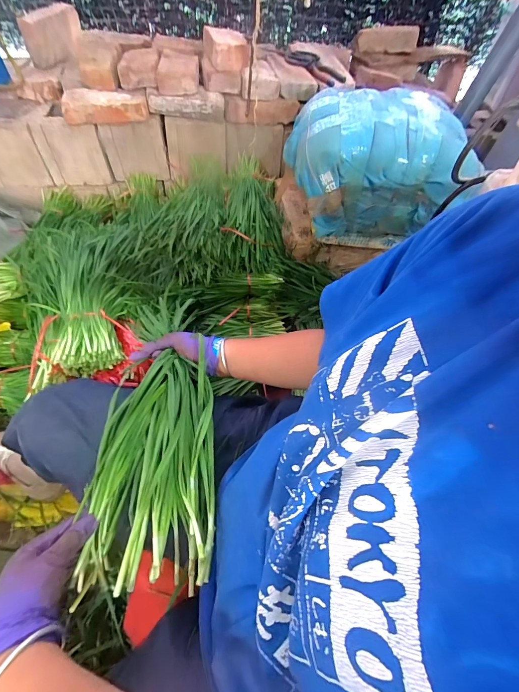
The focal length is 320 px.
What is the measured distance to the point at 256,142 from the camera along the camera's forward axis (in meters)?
1.093

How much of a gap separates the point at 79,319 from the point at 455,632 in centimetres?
68.5

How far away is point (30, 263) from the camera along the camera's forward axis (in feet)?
2.629

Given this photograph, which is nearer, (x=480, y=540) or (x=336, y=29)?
(x=480, y=540)

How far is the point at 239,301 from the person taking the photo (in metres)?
0.984

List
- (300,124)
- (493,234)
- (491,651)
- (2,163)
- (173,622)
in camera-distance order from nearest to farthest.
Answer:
(491,651) < (493,234) < (173,622) < (300,124) < (2,163)

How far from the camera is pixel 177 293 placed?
33.79 inches

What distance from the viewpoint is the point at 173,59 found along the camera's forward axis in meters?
1.026

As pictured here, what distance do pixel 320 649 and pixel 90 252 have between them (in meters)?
0.782

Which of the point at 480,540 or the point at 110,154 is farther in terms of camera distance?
the point at 110,154

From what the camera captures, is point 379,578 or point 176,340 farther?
point 176,340

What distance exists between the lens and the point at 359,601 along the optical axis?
6.69 inches

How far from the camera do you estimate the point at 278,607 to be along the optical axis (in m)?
0.241

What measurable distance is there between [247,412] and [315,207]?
0.567 metres

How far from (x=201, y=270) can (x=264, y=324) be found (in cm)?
23.6

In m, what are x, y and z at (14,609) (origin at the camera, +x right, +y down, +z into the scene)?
(-0.220, 0.236, 0.287)

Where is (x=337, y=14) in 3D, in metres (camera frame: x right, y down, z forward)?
(0.278, -1.184, 1.157)

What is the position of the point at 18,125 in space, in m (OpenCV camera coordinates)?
(-0.748, -0.684, 1.002)

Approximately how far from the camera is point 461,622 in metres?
0.133

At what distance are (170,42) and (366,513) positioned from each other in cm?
148.1

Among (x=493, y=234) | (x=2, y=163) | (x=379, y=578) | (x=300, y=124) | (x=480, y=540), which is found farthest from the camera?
(x=2, y=163)

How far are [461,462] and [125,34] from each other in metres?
1.631

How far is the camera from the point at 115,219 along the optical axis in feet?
3.424
